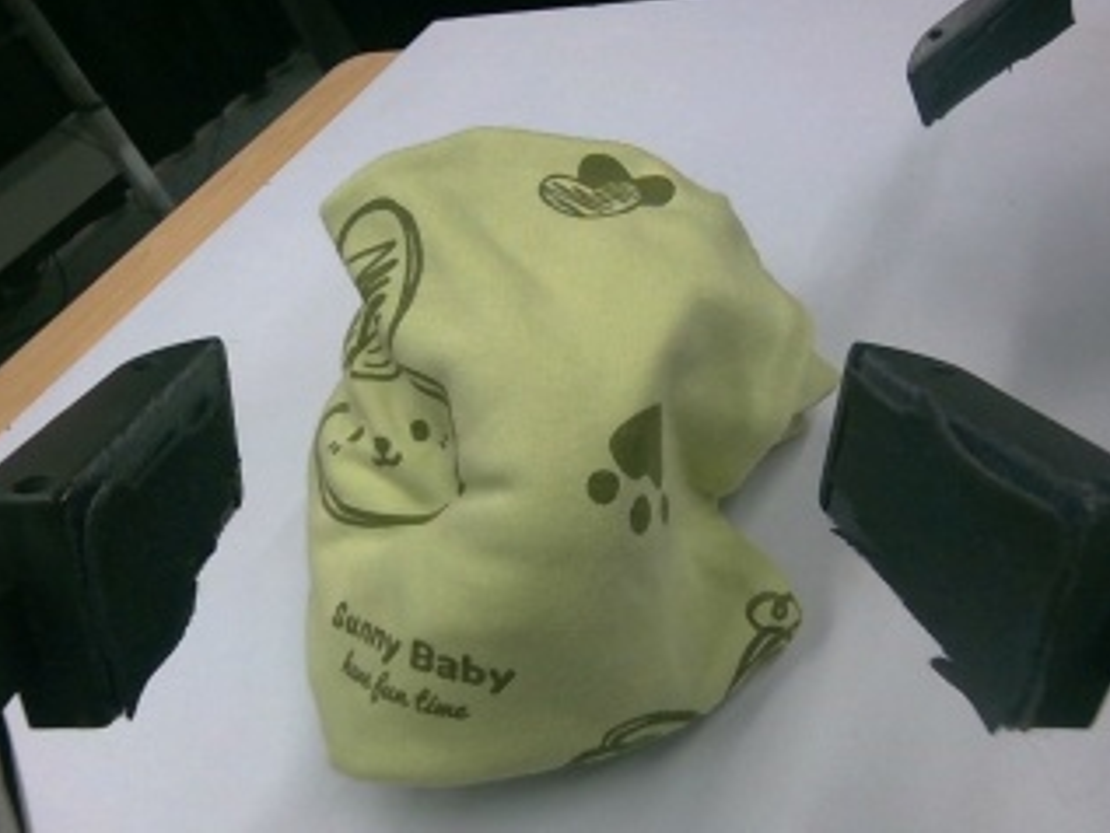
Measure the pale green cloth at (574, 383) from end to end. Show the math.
Actual size ~ 15.1 cm
Endpoints: (554, 765), (587, 140)
Size in the image = sqrt((587 - 554)**2 + (765 - 140)**2) = 626 px
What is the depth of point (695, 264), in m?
0.167
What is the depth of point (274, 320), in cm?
35.6
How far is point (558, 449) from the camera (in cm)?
15.1
